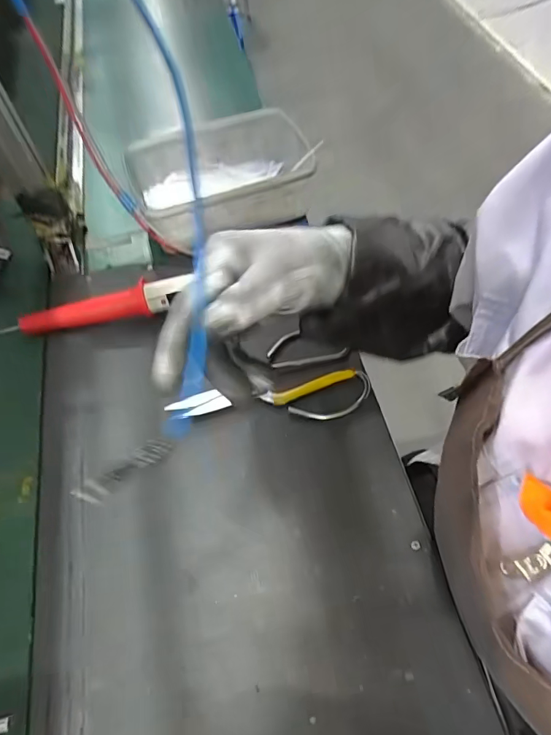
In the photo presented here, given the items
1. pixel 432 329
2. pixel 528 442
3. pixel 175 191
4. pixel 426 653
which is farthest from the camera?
pixel 175 191

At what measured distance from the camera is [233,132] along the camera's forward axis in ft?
2.101

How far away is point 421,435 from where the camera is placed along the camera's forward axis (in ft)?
3.742

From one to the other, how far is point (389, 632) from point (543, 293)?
26.2 cm

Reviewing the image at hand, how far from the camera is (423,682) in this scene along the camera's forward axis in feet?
0.922

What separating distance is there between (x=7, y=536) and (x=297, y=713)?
0.956 ft

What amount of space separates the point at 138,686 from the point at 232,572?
4.31 inches

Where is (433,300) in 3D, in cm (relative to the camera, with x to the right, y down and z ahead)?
(13.7, -5.2, 37.5)

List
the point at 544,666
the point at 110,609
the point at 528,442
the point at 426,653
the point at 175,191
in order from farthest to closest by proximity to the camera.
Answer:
1. the point at 175,191
2. the point at 110,609
3. the point at 426,653
4. the point at 528,442
5. the point at 544,666

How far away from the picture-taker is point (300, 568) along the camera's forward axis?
334mm

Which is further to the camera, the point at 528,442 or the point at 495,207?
the point at 495,207

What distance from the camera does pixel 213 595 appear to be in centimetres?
32.9

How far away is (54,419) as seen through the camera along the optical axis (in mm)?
436

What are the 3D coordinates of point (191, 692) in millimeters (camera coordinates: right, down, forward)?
(-64, 252, 289)

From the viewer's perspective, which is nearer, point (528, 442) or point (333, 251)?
point (528, 442)

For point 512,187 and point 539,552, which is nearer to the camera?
point 539,552

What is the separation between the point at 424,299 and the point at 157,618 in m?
0.346

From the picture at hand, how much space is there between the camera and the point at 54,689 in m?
0.291

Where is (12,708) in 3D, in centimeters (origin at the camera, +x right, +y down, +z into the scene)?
(-20.0, 26.1, 28.5)

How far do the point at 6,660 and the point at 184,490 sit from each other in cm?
19.1

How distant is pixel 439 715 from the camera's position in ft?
0.874

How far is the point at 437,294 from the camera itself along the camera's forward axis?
373 mm

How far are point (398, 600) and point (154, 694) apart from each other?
0.674 feet
